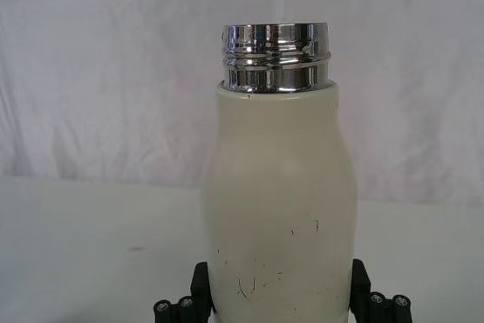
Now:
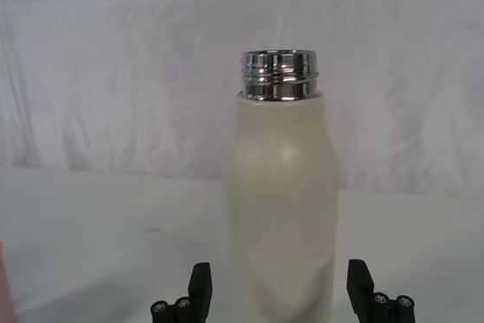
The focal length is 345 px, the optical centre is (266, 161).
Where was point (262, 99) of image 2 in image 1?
[250, 90]
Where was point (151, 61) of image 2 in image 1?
[143, 61]
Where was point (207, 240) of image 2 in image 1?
[200, 259]
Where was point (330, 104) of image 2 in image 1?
[337, 105]
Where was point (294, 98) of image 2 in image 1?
[296, 89]
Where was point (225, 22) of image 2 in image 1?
[222, 16]
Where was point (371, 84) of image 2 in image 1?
[382, 82]
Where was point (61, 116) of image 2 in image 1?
[49, 121]
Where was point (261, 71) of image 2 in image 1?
[248, 49]
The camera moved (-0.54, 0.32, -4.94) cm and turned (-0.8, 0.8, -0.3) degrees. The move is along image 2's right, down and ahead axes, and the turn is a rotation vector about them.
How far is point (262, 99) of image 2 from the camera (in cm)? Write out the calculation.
In image 1: (250, 90)
Lens distortion: small
Without the rotation = (250, 90) rotated by (0.8, -0.8, 0.3) degrees = (246, 85)
Shift in x = 246 - 262 = -16 px
Pixels from centre = 246 - 266 = -20 px
Depth = (focal length * move right - pixels from centre * move ahead) / shift = (345 * (-0.54) - (-20) * (-4.94)) / (-16) = (-186.3 - 98.8) / (-16) = -285.1 / (-16) = 17.8 cm
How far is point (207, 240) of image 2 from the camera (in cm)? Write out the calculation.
In image 1: (200, 259)
Lens distortion: small
Without the rotation = (200, 259) rotated by (0.8, -0.8, 0.3) degrees = (195, 254)
Shift in y = 254 - 240 = 14 px
Pixels from centre = 254 - 161 = 93 px
Depth = (focal length * move down - pixels from centre * move ahead) / shift = (345 * 0.32 - 93 * (-4.94)) / 14 = (110.4 - (-459.42)) / 14 = 569.82 / 14 = 40.7 cm
